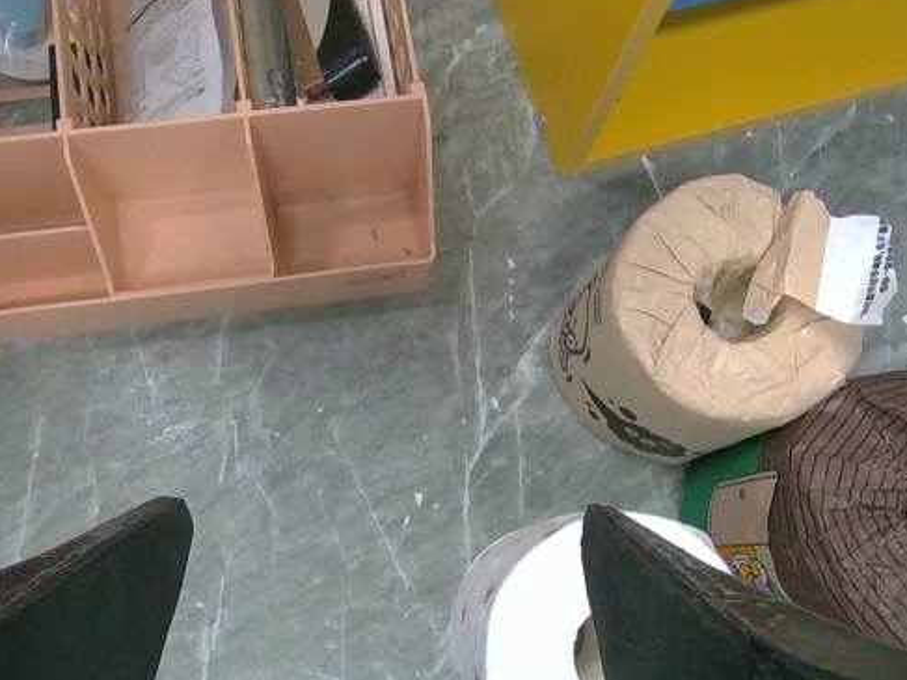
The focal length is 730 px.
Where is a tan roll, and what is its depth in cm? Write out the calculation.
Location: (660, 380)
Opposite edges: (637, 222), (763, 431)
Size in pixels = √((763 - 637)² + (431 - 222)²) = 244 px
Physical size ≈ 10.2 cm
Distance = focal length · physical size / size in pixels = 730 · 10.2 / 244 = 30.5 cm
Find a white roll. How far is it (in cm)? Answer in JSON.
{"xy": [518, 613], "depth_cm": 27.3}
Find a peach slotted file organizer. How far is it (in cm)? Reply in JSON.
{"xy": [47, 263], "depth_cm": 37.4}
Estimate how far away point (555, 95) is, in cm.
40.3
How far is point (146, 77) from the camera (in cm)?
38.1
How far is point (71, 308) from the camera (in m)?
0.36
